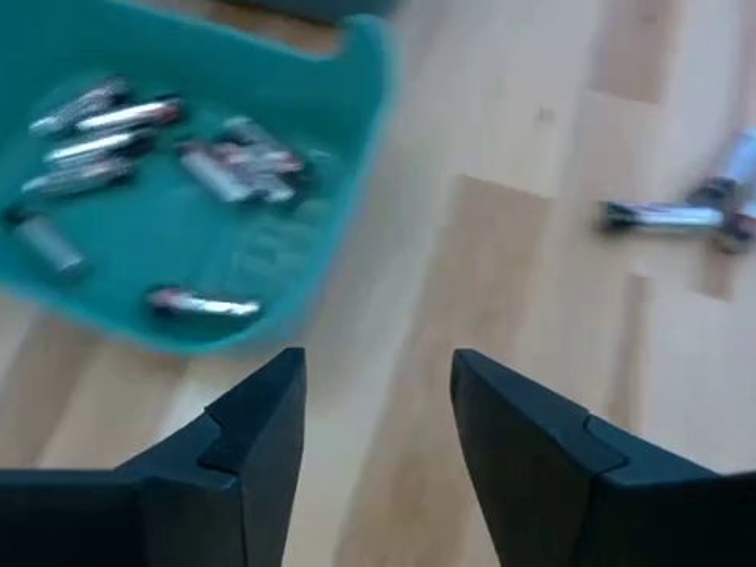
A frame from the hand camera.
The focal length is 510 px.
Query: Sliding the black-and-copper battery at column 745, row 229 straight sideways in the image until it meets the silver battery at column 112, row 92, which direction would it travel: left or right?
A) left
B) right
Result: A
Query: Does a rightward nudge carry the black-and-copper battery at column 745, row 229 toward the centre or away from the centre of the image?
A) toward the centre
B) away from the centre
Result: B
Query: To make more packing room between the gripper and the silver battery at column 112, row 92, which direction should the silver battery at column 112, row 92 be pushed, as seen from the camera, right or left?
A) left
B) right
Result: A
Query: Sliding a ruler held flat across the picture from its bottom edge upward, which of the silver battery at column 112, row 92 or the black-and-copper battery at column 745, row 229 does the ruler reach first?
A) the black-and-copper battery
B) the silver battery
Result: A
